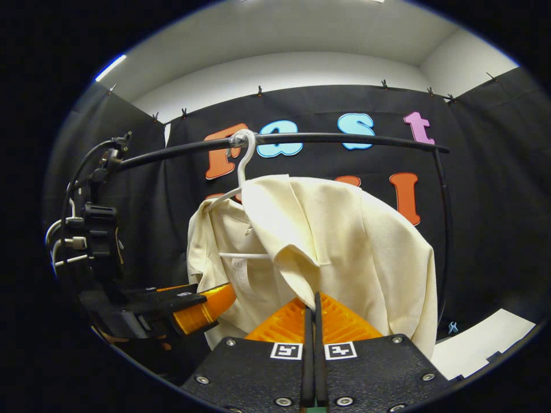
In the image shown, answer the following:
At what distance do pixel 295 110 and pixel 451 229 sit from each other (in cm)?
100.9

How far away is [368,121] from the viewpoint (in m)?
0.84

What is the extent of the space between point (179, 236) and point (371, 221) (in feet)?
3.85

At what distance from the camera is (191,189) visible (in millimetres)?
1039

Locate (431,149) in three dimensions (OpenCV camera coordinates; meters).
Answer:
(0.336, -0.150, 0.277)

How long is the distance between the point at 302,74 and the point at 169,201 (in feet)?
4.39

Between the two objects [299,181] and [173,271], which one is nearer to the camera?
[299,181]

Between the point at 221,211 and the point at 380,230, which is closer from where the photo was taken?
the point at 380,230

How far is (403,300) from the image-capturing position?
11.3cm

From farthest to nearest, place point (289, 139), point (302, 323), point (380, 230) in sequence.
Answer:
point (289, 139) > point (380, 230) > point (302, 323)

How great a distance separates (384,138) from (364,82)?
3.670 feet

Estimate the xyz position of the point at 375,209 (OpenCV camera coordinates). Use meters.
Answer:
(0.084, 0.002, 0.139)

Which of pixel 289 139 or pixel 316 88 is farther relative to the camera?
pixel 316 88

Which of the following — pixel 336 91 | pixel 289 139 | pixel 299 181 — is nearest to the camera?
pixel 299 181

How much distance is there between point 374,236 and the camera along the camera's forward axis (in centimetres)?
13.5

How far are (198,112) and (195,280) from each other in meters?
1.28

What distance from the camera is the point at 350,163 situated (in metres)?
0.83

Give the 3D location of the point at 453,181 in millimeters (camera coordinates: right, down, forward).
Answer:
(986, -177, 661)

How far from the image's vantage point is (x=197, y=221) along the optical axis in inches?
10.95

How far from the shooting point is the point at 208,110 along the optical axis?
105.9 cm

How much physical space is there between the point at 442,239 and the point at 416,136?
69.7 cm

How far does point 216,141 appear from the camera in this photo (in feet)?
0.84

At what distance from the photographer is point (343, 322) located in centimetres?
8.5
